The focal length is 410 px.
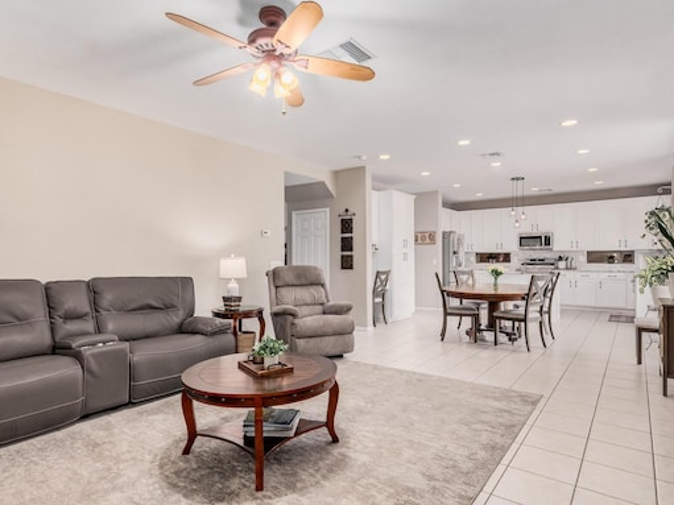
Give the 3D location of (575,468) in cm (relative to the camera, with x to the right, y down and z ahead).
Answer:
(132, 120, 227)

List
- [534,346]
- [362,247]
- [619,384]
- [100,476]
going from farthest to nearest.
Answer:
1. [362,247]
2. [534,346]
3. [619,384]
4. [100,476]

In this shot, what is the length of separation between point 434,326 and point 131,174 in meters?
5.17

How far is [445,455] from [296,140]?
396 centimetres

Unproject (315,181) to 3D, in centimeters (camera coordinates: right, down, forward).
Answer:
(-35, -118, 687)

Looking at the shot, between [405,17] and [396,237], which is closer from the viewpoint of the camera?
[405,17]

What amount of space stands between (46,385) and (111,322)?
96 centimetres

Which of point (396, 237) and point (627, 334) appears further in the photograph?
point (396, 237)

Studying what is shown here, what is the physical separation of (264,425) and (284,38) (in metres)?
2.17

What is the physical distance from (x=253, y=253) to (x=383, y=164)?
97.8 inches

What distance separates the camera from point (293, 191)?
761 cm

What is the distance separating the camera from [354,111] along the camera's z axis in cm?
414

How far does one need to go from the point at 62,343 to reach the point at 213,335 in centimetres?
120

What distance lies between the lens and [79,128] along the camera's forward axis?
12.6 ft

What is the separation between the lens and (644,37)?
9.06ft

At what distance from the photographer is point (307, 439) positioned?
8.67 ft

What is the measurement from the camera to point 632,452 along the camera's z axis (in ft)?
8.05

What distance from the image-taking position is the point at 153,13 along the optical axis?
8.24 ft

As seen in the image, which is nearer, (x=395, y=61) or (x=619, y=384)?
(x=395, y=61)

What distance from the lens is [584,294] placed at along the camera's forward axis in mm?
8834

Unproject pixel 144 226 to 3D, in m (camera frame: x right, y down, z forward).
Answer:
(-2.01, -0.27, 4.33)

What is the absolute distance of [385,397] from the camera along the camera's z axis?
11.4ft

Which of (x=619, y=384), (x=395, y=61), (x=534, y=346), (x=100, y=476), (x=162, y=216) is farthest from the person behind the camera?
(x=534, y=346)
